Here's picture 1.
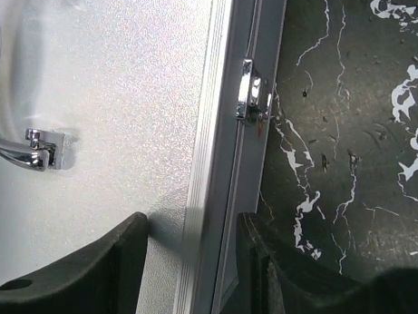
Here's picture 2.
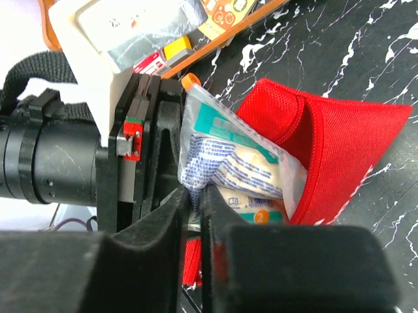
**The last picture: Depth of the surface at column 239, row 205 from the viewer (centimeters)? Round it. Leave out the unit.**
14

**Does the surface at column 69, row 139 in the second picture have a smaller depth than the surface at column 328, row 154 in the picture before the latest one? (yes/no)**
Yes.

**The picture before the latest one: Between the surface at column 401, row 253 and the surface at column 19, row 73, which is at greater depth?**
surface at column 401, row 253

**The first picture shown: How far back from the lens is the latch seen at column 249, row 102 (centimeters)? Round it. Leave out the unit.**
16

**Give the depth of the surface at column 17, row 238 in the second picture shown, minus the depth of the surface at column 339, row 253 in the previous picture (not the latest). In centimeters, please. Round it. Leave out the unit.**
-25

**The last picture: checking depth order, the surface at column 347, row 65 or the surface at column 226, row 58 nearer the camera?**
surface at column 347, row 65

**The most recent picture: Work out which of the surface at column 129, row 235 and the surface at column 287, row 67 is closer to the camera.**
surface at column 129, row 235

